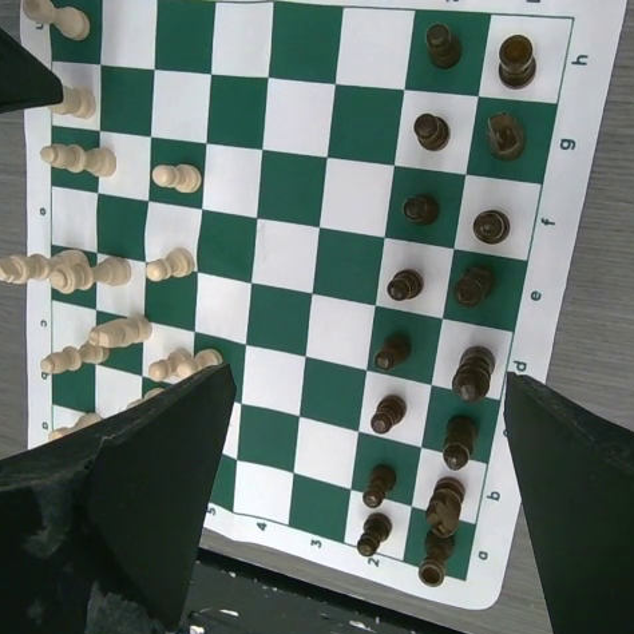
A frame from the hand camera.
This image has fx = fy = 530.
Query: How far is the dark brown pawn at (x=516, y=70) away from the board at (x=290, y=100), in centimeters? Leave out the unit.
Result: 11.9
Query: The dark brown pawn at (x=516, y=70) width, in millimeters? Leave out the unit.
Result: 15
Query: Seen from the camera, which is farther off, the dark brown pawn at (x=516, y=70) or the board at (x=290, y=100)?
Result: board
